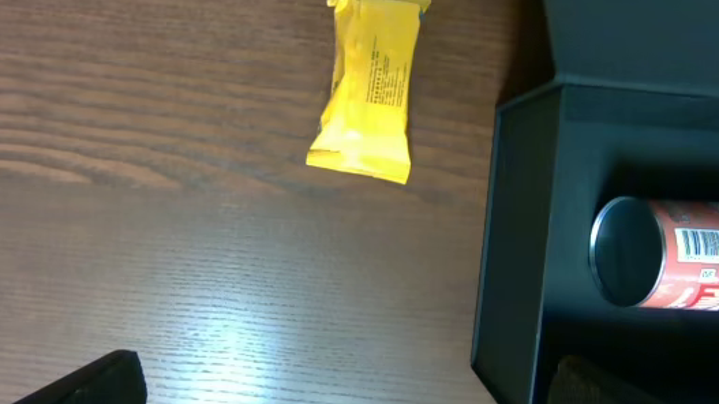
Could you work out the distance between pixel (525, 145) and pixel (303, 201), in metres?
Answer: around 0.142 m
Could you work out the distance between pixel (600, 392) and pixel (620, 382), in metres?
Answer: around 0.004 m
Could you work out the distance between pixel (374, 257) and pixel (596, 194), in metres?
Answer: around 0.159 m
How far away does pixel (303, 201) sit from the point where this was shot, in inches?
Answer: around 11.7 in
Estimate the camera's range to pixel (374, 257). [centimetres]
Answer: around 30.3 cm
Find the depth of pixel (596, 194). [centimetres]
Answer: around 30.8 cm
